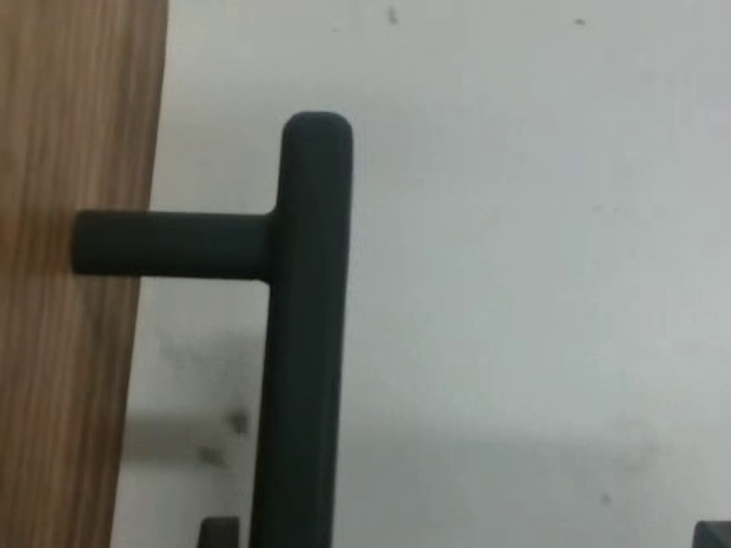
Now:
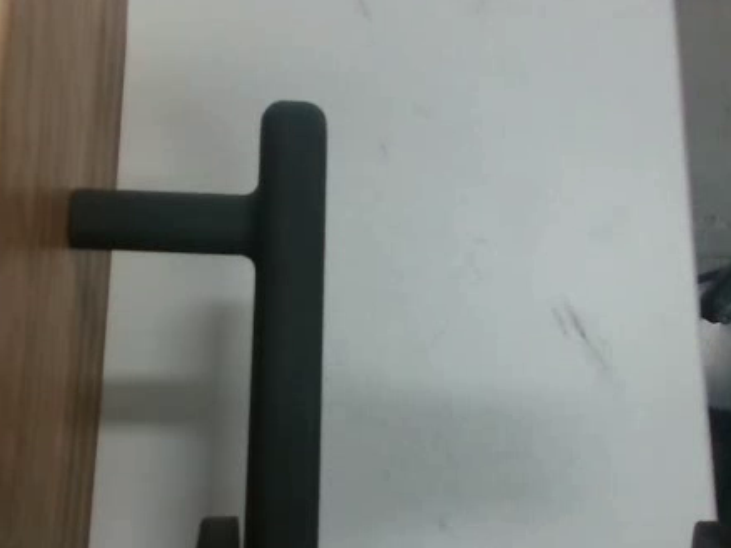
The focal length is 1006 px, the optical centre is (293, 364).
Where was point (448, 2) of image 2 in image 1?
out of view
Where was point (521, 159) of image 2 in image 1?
out of view
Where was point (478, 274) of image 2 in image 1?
out of view
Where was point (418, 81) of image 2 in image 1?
out of view
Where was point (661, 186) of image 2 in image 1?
out of view
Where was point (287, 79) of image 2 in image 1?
out of view
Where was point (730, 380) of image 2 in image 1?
out of view
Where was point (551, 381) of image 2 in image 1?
out of view
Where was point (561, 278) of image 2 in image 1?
out of view
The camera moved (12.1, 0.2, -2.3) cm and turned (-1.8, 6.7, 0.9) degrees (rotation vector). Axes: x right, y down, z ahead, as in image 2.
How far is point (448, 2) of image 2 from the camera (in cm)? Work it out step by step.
Same point in image 1: out of view, so can't triangulate
Depth ≈ 31.4 cm
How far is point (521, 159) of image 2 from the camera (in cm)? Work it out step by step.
Same point in image 1: out of view, so can't triangulate
Depth ≈ 30.2 cm
